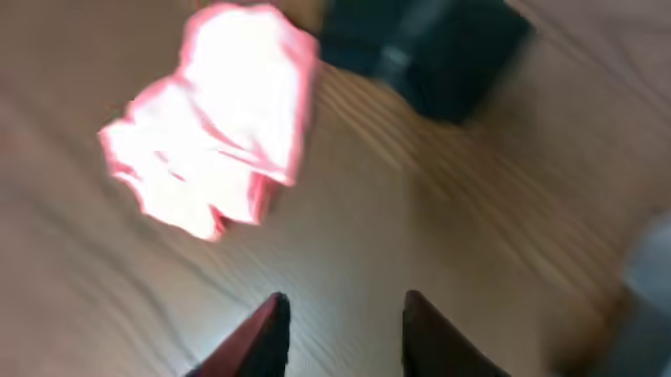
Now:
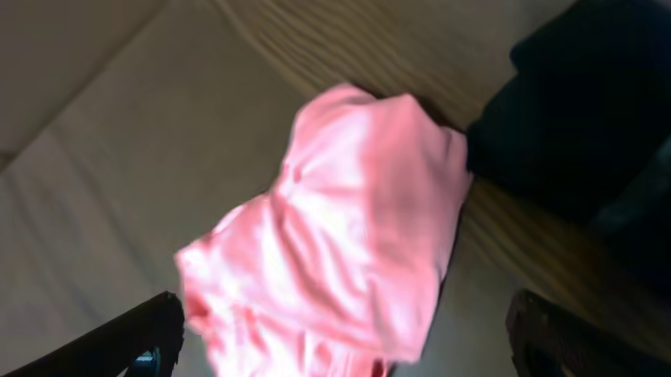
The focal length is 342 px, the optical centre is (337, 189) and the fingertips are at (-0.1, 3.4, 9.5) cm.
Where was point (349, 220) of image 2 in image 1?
[230, 84]
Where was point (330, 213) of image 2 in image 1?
[216, 80]
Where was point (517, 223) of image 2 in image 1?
[350, 91]
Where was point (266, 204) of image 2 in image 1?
[170, 80]
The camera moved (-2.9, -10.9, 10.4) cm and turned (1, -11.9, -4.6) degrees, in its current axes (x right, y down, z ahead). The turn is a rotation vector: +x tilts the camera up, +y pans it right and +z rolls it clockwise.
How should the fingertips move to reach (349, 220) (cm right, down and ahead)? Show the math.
Match in image 1: (230, 84)
Lens distortion: small
Without the rotation = (230, 84) rotated by (-1, 11.9, 4.6) degrees = (313, 89)
Disparity in y = 89 - 220 = -131 px
Pixels from centre = 89 - 189 = -100 px
Depth = (focal length * move down - pixels from centre * move ahead) / disparity = (342 * (-10.9) - (-100) * 10.4) / (-131) = (-3727.8 - (-1040)) / (-131) = -2687.8 / (-131) = 20.5 cm
Right of the camera = (x - centre x) * depth / focal length = (349 - 337) * 20.5 / 342 = 0.7 cm
Down from the camera = (y - centre y) * depth / focal length = (220 - 189) * 20.5 / 342 = 1.9 cm
Offset = (right, down, depth) - fingertips = (0.7, 1.9, 20.5) - (-0.1, 3.4, 9.5) = (0.8, -1.5, 11.0) cm
Would closing now pinch that exact spot? no
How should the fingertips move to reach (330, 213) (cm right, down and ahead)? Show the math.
Match in image 1: (216, 80)
Lens distortion: small
Without the rotation = (216, 80) rotated by (-1, 11.9, 4.6) degrees = (300, 85)
Disparity in y = 85 - 213 = -128 px
Pixels from centre = 85 - 189 = -104 px
Depth = (focal length * move down - pixels from centre * move ahead) / disparity = (342 * (-10.9) - (-104) * 10.4) / (-128) = (-3727.8 - (-1081.6)) / (-128) = -2646.2 / (-128) = 20.7 cm
Right of the camera = (x - centre x) * depth / focal length = (330 - 337) * 20.7 / 342 = -0.4 cm
Down from the camera = (y - centre y) * depth / focal length = (213 - 189) * 20.7 / 342 = 1.5 cm
Offset = (right, down, depth) - fingertips = (-0.4, 1.5, 20.7) - (-0.1, 3.4, 9.5) = (-0.3, -1.9, 11.2) cm
Would closing now pinch that exact spot? no
